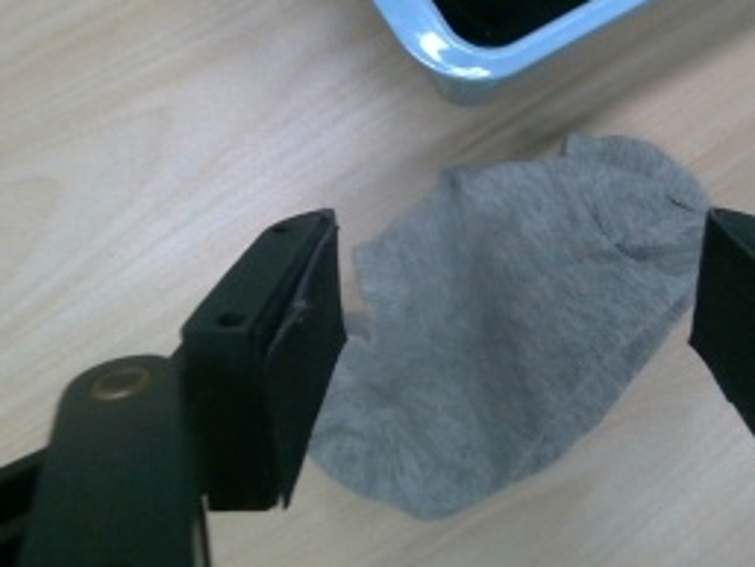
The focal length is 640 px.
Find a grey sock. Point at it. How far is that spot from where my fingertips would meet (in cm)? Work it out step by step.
Where the fingertips would meet: pixel (516, 251), depth ≈ 11.2 cm
Grey sock: pixel (530, 277), depth ≈ 20.8 cm
Ahead = object depth - fingertip depth = 20.8 - 11.2 = 9.6 cm
Right of the fingertips ≈ 1.4 cm
Down from the fingertips ≈ 1.4 cm
Straight-line distance = √(ahead² + right² + down²) = √(9.6² + 1.4² + 1.4²) = 9.8 cm
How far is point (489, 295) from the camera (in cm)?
21.0
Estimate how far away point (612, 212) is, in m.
0.21
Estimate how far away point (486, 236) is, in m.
0.21
